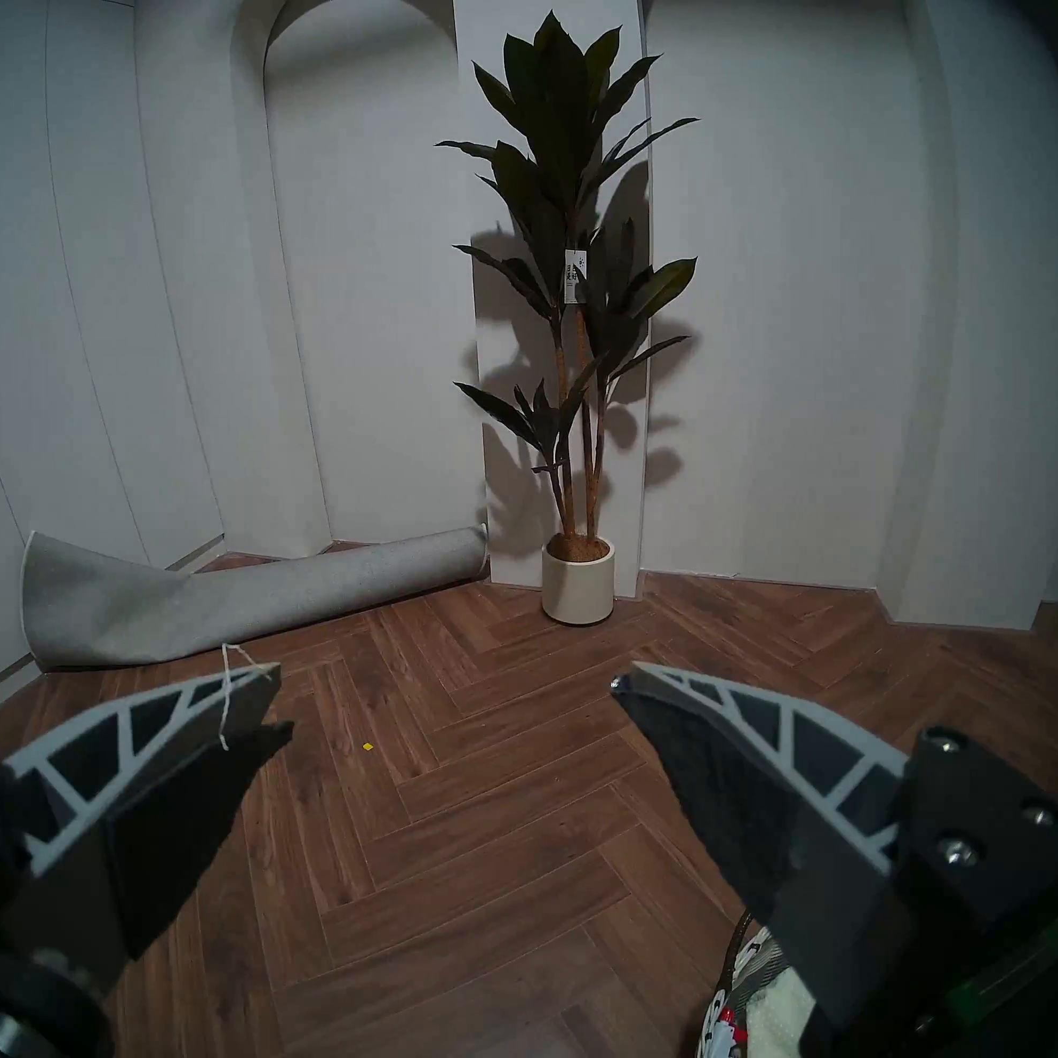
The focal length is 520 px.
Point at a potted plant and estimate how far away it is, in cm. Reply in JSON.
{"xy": [562, 97], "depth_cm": 96.4}
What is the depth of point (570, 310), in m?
1.337
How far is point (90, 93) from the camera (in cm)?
134.2
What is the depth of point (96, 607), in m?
1.502
